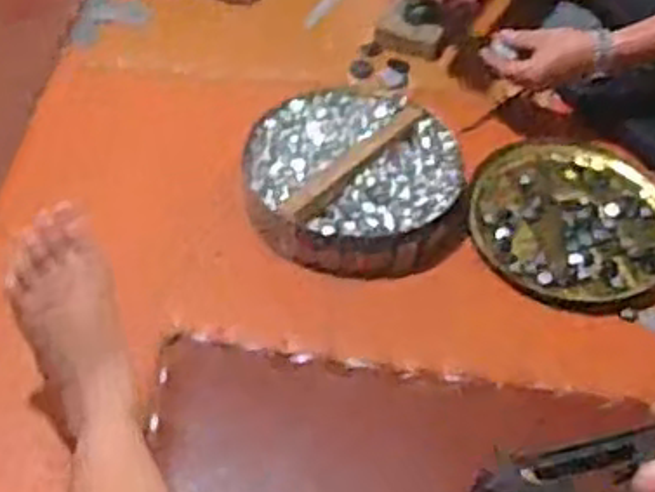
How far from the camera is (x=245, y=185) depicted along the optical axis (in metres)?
1.162

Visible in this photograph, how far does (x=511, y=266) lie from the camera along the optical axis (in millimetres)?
1146

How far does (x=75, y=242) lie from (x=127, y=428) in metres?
0.177

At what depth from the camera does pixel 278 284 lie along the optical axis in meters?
1.126

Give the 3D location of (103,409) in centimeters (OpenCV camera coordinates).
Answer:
(-19.7, 14.4, 89.6)

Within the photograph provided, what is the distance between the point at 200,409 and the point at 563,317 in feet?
1.343

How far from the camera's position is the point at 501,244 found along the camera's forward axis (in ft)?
3.824

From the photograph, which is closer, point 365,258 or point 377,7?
point 365,258

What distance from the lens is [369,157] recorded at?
1.196m

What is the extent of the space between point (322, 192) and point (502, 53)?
0.285 m

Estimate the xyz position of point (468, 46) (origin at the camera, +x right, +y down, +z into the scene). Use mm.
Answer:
(193, -274, 1384)

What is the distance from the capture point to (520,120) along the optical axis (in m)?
1.308

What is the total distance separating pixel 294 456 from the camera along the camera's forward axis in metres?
1.011

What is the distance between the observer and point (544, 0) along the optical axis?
1.495 m

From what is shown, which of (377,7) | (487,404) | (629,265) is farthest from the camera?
(377,7)

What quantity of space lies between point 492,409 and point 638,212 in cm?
33.5

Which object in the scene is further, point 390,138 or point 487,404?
point 390,138

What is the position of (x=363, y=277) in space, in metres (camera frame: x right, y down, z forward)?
(0.041, 0.035, 1.132)

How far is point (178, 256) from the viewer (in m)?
1.122

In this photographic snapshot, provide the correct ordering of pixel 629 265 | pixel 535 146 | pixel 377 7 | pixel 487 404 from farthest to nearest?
pixel 377 7
pixel 535 146
pixel 629 265
pixel 487 404

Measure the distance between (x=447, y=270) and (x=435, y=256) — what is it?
0.068 feet

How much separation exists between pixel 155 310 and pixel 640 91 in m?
0.665

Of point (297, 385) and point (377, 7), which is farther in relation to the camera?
point (377, 7)
